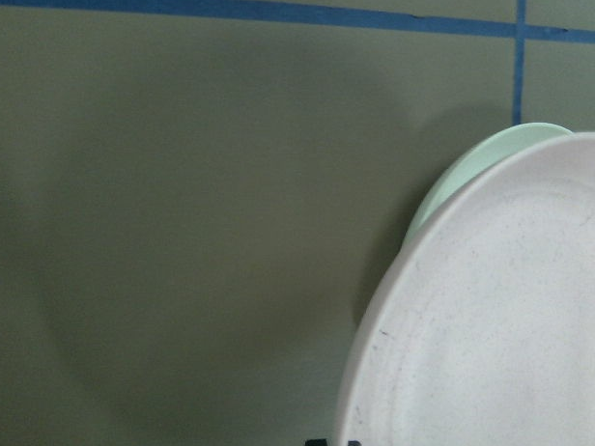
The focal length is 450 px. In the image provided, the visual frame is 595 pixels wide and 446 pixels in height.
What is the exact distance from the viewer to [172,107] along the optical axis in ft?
0.73

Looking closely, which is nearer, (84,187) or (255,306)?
(84,187)

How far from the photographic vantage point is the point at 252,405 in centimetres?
26.6

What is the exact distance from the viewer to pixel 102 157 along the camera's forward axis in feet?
0.69

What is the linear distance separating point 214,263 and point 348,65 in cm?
13.7

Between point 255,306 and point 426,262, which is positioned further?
point 255,306

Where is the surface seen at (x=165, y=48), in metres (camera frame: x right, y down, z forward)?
(-0.063, -0.084, 0.217)

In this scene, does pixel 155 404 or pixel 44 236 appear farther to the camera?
pixel 155 404

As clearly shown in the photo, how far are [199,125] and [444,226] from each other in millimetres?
133

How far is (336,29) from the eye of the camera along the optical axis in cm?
25.5

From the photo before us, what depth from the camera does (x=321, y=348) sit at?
282 mm

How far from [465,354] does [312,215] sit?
11.8 centimetres

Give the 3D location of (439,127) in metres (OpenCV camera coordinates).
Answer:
(0.095, -0.063, 0.299)

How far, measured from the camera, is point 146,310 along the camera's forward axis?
0.23 meters

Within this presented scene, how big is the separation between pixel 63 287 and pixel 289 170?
129mm

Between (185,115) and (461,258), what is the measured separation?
0.481ft

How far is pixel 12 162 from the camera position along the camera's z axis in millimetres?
196

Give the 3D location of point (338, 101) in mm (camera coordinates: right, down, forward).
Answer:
(24, -71, 262)

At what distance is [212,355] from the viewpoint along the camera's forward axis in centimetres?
25.1

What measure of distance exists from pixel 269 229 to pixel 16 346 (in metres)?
0.13

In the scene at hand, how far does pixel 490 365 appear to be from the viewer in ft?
0.61

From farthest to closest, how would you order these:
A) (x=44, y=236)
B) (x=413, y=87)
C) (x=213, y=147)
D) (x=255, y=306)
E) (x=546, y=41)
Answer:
1. (x=546, y=41)
2. (x=413, y=87)
3. (x=255, y=306)
4. (x=213, y=147)
5. (x=44, y=236)

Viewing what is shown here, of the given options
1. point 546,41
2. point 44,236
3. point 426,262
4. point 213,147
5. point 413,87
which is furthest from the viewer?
point 546,41
